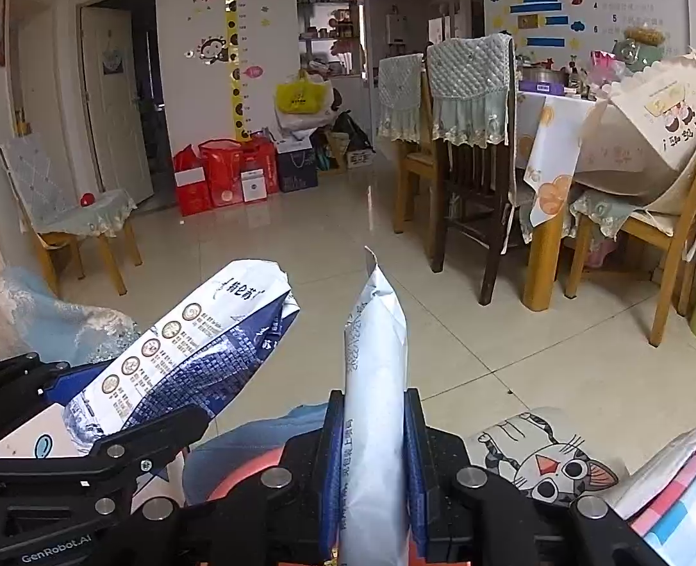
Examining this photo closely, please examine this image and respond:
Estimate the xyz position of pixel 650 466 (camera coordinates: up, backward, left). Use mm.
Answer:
(-184, -279, -307)

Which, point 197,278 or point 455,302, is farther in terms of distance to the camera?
point 197,278

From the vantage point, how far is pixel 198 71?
2548 millimetres

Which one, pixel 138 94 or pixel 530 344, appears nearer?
pixel 530 344

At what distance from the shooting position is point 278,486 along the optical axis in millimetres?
78

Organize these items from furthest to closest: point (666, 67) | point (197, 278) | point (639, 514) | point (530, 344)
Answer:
point (197, 278), point (530, 344), point (666, 67), point (639, 514)

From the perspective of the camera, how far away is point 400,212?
2049 millimetres

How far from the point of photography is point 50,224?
1.476 meters

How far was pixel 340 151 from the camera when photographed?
3.257 meters

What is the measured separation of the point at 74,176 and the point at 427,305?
2.675m

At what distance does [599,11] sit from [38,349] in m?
2.457

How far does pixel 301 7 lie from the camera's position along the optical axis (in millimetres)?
3189

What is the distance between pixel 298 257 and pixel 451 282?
29.36 inches

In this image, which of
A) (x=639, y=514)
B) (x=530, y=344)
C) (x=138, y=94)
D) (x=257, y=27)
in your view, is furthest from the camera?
(x=138, y=94)

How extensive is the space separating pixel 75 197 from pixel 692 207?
139.95 inches

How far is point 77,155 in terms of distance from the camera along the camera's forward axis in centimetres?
235.0

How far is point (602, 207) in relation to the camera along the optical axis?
1.128 meters

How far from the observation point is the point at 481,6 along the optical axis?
138.37 inches

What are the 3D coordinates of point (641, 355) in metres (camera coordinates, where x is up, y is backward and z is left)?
(-0.236, -1.043, -0.988)

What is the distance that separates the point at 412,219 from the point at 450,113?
1009 mm

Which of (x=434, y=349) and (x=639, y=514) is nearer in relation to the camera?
(x=639, y=514)

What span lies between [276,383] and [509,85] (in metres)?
1.091

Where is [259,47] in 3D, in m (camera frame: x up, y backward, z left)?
(1.842, -2.637, 0.714)
